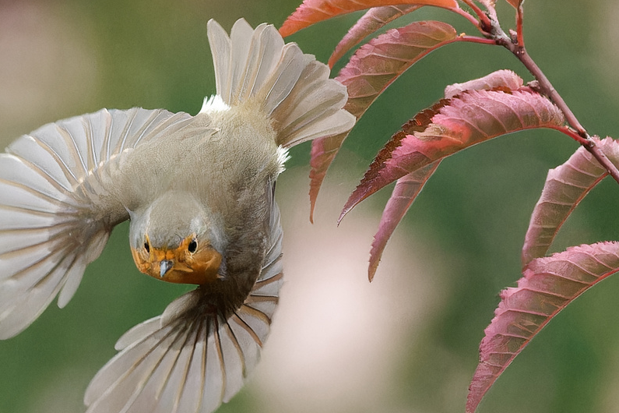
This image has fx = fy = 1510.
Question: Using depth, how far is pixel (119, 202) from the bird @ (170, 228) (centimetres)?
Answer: 3.1 cm

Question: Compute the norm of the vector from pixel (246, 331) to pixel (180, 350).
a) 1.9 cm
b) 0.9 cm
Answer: a

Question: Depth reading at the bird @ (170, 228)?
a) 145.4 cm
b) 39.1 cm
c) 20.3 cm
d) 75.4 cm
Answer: b

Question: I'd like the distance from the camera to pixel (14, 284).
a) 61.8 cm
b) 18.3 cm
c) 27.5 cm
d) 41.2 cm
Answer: d

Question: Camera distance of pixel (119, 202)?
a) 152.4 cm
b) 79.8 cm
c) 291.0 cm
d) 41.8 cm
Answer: d

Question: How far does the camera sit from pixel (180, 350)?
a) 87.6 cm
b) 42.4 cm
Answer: b

